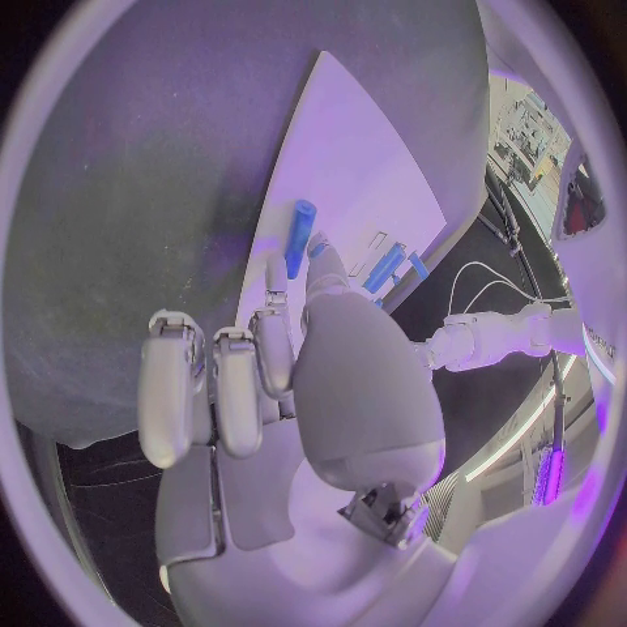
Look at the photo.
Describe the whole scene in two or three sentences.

A pale robot hand with jointed fingers reaches over a dark grey surface, where a white sheet or board holds some blue pieces. Another robot arm comes in from the right, and a cluttered work area is partly visible behind it. The view is round with dark corners and has a purple tint.

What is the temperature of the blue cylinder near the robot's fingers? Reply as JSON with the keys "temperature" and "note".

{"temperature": null, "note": "A photo can't show how warm or cold the cylinder is."}

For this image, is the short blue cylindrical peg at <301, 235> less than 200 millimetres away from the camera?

Yep.

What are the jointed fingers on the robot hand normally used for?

Gripping and handling objects

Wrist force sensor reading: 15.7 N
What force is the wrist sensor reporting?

15.7 N

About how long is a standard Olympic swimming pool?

50 metres

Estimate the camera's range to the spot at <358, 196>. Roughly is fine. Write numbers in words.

One hundred thirty-one millimetres.

